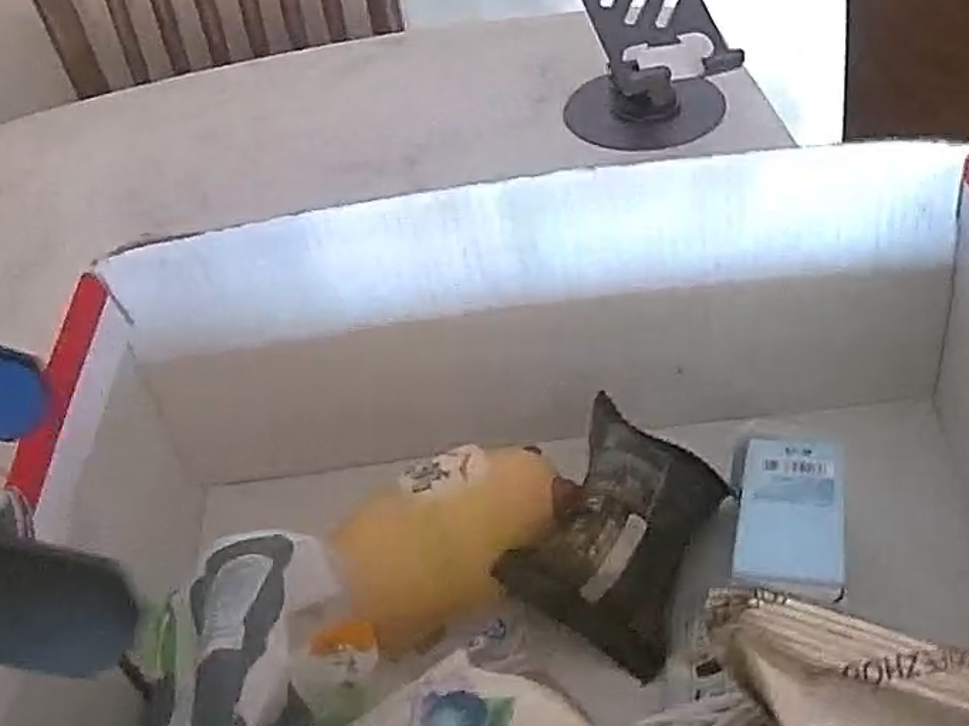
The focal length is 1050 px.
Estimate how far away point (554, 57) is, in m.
0.564
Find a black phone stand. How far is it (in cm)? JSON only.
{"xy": [647, 57], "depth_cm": 47.2}
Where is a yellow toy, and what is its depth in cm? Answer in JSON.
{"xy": [434, 540], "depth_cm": 30.2}
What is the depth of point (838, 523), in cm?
29.2
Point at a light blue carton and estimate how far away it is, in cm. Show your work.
Position in the image: (789, 513)
Edge pixels: (736, 516), (844, 521)
Size in pixels = sqrt((844 - 736)**2 + (521 - 516)**2) = 108 px
Actual size ~ 3.1 cm
Distance = focal length * actual size / size in pixels = 1050 * 3.1 / 108 = 30.1 cm
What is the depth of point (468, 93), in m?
0.544
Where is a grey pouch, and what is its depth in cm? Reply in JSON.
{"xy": [229, 652], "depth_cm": 26.6}
